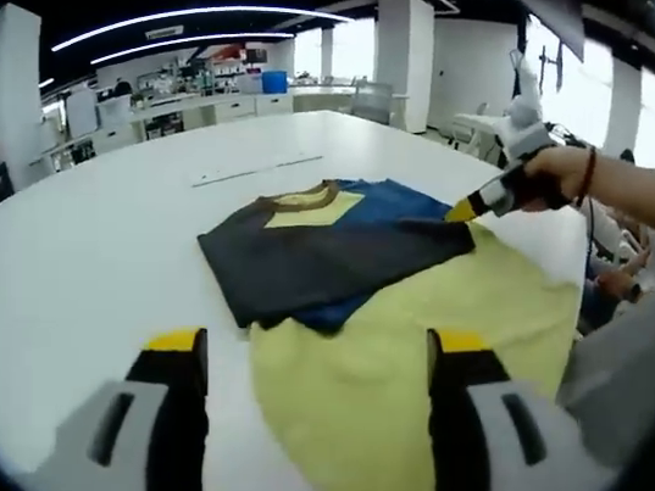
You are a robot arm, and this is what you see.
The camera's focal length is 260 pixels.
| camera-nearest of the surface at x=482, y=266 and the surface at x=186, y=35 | the surface at x=482, y=266 |
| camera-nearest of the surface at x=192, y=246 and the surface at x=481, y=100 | the surface at x=192, y=246 |
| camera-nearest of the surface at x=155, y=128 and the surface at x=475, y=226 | the surface at x=475, y=226 |
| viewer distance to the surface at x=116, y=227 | 12 in |
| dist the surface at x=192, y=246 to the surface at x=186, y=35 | 262 in |
